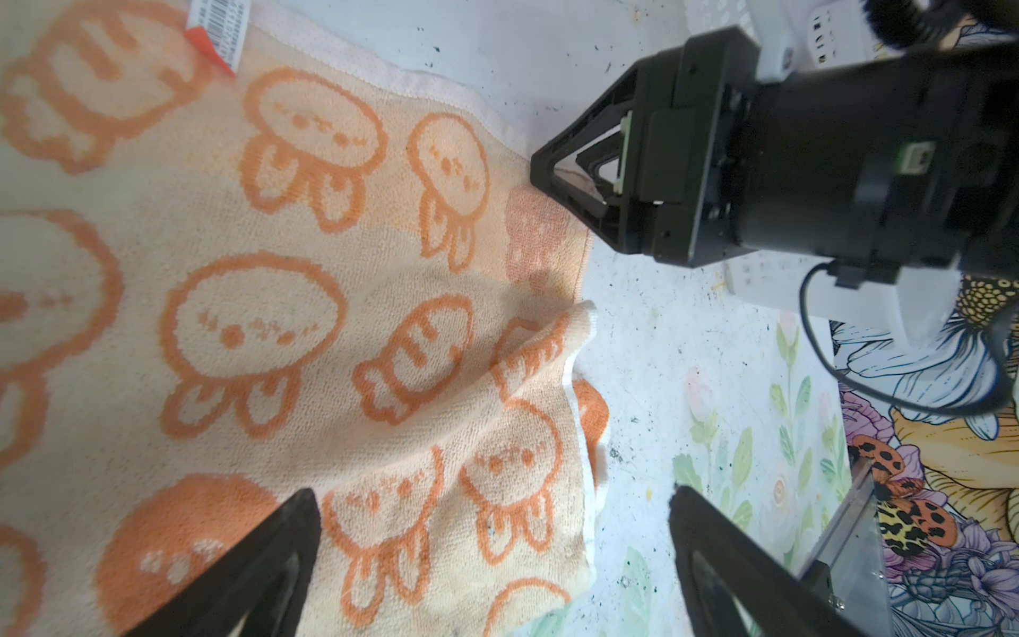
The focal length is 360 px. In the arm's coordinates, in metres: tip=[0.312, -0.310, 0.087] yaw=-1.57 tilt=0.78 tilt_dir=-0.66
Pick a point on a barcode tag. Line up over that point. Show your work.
Barcode tag: at (207, 27)
Spot straight below the gripper: (410, 453)
Offset right in the picture ≈ -0.078 m
Offset up in the picture ≈ 0.147 m
Picture right, in the arm's axes = (cos(yaw), sin(yaw)) = (cos(-1.57), sin(-1.57)) = (0.001, -1.000)
Picture up, in the arm's axes = (-sin(yaw), cos(yaw)) = (1.000, 0.001)
Move = offset right × picture right + offset up × picture up = -0.078 × (0.001, -1.000) + 0.147 × (1.000, 0.001) = (0.147, 0.078) m
New position = tip + move = (0.312, -0.310) + (0.147, 0.078) = (0.459, -0.232) m
Length of the move = √(0.147² + 0.078²) = 0.166 m
Lined up before moving (within 0.02 m)? 0.166 ≥ 0.02, so no
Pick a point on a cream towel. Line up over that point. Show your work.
Cream towel: at (292, 266)
Spot straight below the gripper: (410, 453)
Offset right in the picture ≈ -0.047 m
Offset up in the picture ≈ 0.070 m
Picture right, in the arm's axes = (cos(yaw), sin(yaw)) = (cos(-1.57), sin(-1.57)) = (0.001, -1.000)
Picture up, in the arm's axes = (-sin(yaw), cos(yaw)) = (1.000, 0.001)
Move = offset right × picture right + offset up × picture up = -0.047 × (0.001, -1.000) + 0.070 × (1.000, 0.001) = (0.070, 0.047) m
New position = tip + move = (0.312, -0.310) + (0.070, 0.047) = (0.382, -0.263) m
Length of the move = √(0.070² + 0.047²) = 0.084 m
Lined up before moving (within 0.02 m)? 0.084 ≥ 0.02, so no
